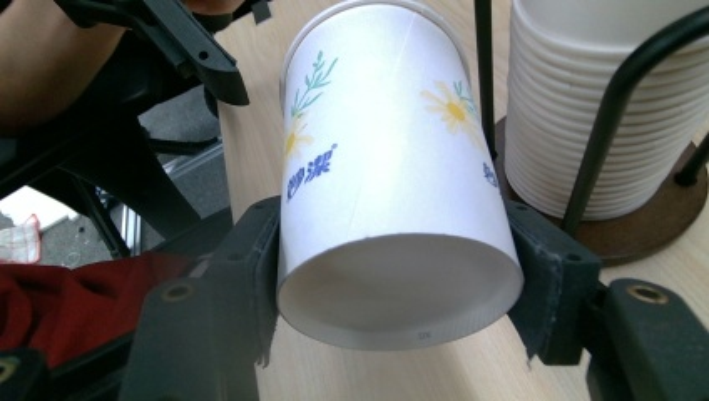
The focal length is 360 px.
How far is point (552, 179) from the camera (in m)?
0.162
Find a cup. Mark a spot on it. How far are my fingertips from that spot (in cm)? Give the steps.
Where the fingertips would meet: at (382, 221), depth ≈ 11.2 cm
Cup: at (393, 191), depth ≈ 5.8 cm
Forward = object depth - fingertip depth = 5.8 - 11.2 = -5.4 cm
Right of the fingertips ≈ -0.2 cm
Down from the fingertips ≈ -0.8 cm
Distance = √(forward² + right² + down²) = √((-5.4)² + (-0.2)² + (-0.8)²) = 5.5 cm
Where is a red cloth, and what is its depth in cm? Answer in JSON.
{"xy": [74, 308], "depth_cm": 27.5}
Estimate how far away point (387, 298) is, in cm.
7.0
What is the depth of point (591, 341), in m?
0.065
